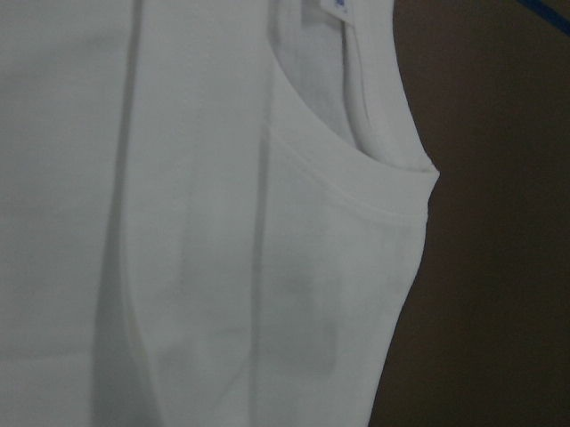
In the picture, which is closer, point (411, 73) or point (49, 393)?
point (49, 393)

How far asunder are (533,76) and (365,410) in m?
0.224

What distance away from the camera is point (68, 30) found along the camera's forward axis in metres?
0.136

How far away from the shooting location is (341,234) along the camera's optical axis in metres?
0.181

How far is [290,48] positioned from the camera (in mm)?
172

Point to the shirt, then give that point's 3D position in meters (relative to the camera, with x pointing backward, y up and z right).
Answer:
[223, 222], at (-0.159, -0.004, -0.024)

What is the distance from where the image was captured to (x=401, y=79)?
20.8cm

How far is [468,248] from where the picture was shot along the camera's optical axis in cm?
22.8

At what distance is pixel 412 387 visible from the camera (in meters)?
0.207

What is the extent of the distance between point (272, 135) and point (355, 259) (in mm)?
67

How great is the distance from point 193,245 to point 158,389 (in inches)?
2.06

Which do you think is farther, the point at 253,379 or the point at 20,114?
the point at 253,379

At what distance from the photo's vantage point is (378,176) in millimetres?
192

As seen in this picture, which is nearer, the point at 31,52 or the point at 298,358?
the point at 31,52

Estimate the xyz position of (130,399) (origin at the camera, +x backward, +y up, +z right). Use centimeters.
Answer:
(-14.3, -6.5, -5.4)

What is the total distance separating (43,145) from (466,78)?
0.211 meters

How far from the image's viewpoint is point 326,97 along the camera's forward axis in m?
0.179

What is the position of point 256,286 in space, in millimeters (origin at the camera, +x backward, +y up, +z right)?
(-164, -29, -12)
